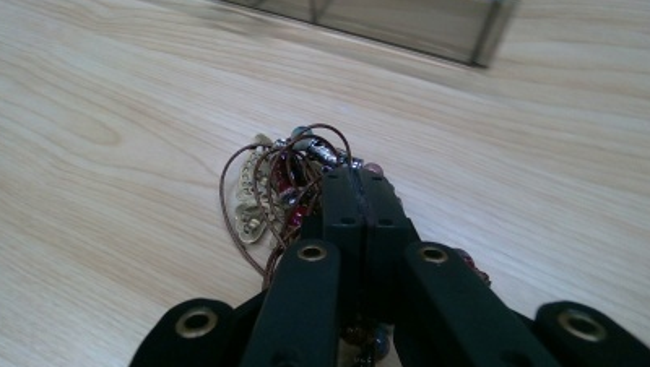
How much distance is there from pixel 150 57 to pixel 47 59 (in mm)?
48

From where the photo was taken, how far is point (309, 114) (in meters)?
0.137

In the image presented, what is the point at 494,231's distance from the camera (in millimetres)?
112

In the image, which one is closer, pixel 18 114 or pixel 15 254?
pixel 15 254

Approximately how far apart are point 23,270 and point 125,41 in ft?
0.353

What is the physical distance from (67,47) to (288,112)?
0.372ft

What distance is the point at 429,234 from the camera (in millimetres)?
112

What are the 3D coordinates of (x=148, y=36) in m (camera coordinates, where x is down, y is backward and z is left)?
(-0.069, -0.164, 0.082)

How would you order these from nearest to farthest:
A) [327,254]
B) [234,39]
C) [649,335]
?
1. [327,254]
2. [649,335]
3. [234,39]

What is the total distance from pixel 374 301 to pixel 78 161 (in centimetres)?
12.0

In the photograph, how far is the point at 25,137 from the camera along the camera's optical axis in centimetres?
13.6

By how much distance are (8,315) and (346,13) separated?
170mm

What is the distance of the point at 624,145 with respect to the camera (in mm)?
126

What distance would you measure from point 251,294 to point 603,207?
11.6 centimetres

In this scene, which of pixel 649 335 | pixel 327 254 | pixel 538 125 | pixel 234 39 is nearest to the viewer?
pixel 327 254

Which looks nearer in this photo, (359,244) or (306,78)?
(359,244)

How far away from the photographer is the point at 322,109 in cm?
13.9

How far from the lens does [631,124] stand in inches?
5.13

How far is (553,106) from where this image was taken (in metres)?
0.136

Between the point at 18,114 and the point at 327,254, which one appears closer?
the point at 327,254

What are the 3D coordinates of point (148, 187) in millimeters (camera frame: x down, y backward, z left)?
(1, -123, 62)

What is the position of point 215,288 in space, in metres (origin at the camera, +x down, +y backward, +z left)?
(0.031, -0.105, 0.033)

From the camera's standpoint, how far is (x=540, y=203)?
11.6cm
